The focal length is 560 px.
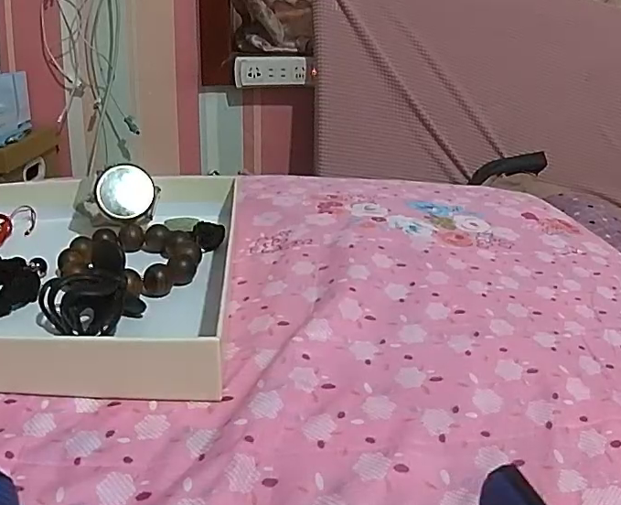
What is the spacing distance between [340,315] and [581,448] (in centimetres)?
15.0

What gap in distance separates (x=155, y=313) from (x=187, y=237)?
0.078 meters

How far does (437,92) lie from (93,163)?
0.730 meters

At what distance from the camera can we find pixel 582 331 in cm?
31.0

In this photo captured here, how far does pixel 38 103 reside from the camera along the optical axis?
3.576 feet

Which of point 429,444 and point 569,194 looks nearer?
point 429,444

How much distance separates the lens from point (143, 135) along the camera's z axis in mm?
1144

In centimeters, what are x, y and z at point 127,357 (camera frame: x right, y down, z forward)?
(-7.9, 4.5, 23.3)

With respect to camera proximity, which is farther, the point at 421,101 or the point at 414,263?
the point at 421,101

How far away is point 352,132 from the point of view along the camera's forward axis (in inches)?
41.37

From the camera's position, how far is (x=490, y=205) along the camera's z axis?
1.698ft

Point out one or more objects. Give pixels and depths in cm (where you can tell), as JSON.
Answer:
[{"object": "dark wooden bead bracelet", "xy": [143, 252]}, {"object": "silver watch", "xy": [124, 191], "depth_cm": 39.8}, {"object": "pink headboard", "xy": [565, 106], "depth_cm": 109.4}]

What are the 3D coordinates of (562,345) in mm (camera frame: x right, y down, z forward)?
(144, 49, 295)

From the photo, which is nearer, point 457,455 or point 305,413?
point 457,455

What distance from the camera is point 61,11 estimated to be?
1022 millimetres

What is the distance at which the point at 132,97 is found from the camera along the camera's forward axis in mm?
1109

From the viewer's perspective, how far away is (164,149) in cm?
116.1

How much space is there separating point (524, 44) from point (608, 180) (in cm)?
35.2
